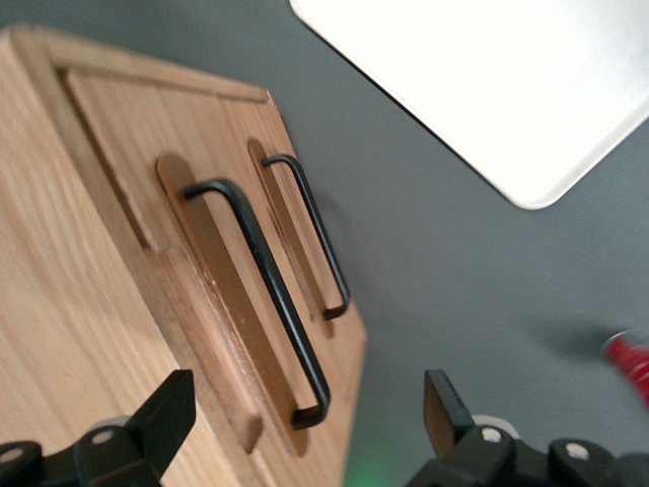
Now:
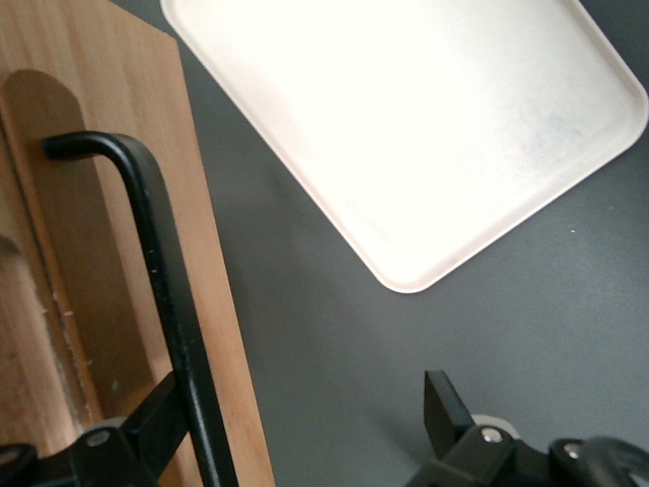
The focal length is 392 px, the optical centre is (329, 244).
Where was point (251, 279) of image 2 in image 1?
[393, 225]
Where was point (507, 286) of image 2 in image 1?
[627, 185]
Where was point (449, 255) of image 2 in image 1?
[571, 168]
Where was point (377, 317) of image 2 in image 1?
[511, 235]
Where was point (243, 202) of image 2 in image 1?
[378, 159]
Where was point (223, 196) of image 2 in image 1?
[359, 158]
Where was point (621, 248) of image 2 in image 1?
out of view
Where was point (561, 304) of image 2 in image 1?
out of view
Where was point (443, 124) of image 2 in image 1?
[553, 53]
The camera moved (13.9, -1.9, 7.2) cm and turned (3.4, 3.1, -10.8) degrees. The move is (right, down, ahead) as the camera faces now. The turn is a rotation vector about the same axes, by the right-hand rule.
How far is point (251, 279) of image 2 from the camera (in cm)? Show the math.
Same point in image 1: (393, 225)
Lens distortion: small
With the camera's turn undone = (393, 225) rotated by (-3.4, -3.1, 10.8) degrees = (372, 258)
Parallax in x = 372 − 251 = 121 px
Pixels from centre = 372 − 329 = 43 px
Depth = (focal length × move right − pixels from centre × move ahead) ÷ parallax = (392 × 13.9 − 43 × 7.2) ÷ 121 = (5448.8 − 309.6) ÷ 121 = 5139.2 ÷ 121 = 42.5 cm
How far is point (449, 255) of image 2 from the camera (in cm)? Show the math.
Same point in image 1: (571, 168)
Lens distortion: small
With the camera's turn undone = (571, 168) rotated by (-3.4, -3.1, 10.8) degrees = (549, 237)
Parallax in x = 549 − 449 = 100 px
Pixels from centre = 549 − 329 = 220 px
Depth = (focal length × move right − pixels from centre × move ahead) ÷ parallax = (392 × 13.9 − 220 × 7.2) ÷ 100 = (5448.8 − 1584) ÷ 100 = 3864.8 ÷ 100 = 38.6 cm
